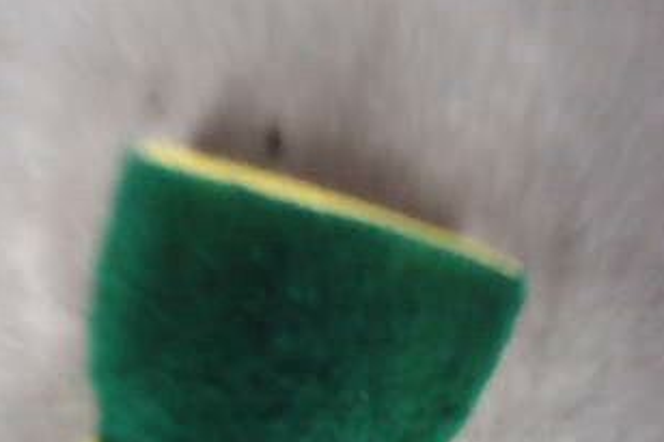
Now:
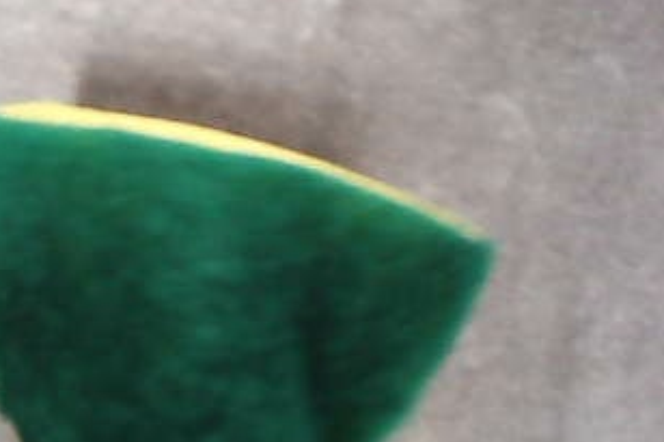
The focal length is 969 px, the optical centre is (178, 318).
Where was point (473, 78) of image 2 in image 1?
[508, 21]
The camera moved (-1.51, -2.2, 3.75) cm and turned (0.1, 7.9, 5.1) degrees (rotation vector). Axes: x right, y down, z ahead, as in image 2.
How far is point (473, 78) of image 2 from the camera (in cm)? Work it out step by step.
Same point in image 1: (508, 21)
Lens distortion: small
With the camera's turn undone = (508, 21) rotated by (-0.1, -7.9, -5.1) degrees = (339, 12)
Shift in x = 339 - 473 = -134 px
Pixels from centre = 339 - 178 = 161 px
Depth = (focal length · move right - pixels from centre · move ahead) / shift = (969 · (-1.51) - 161 · 3.75) / (-134) = (-1463.19 - 603.75) / (-134) = -2066.94 / (-134) = 15.4 cm
